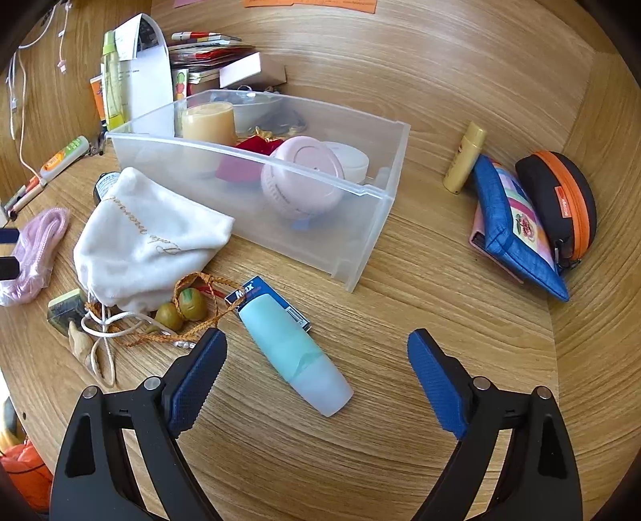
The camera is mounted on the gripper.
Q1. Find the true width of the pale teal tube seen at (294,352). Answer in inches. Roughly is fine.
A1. About 1 in across.

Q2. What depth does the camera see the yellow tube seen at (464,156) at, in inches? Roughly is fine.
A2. Close to 10 in.

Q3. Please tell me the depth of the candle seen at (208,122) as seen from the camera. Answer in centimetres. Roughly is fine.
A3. Roughly 18 cm.

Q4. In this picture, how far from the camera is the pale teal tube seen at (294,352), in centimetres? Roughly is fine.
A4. Approximately 12 cm.

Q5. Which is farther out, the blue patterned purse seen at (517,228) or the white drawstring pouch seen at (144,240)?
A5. The blue patterned purse is the farther one.

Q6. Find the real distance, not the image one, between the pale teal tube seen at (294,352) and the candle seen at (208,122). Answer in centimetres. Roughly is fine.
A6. It comes to 21 cm.

